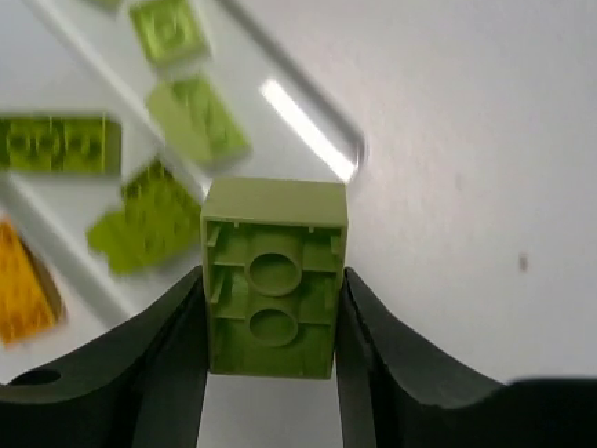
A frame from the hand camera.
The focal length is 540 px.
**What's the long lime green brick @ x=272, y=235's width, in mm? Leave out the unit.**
31

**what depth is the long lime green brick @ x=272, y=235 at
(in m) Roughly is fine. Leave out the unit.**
0.12

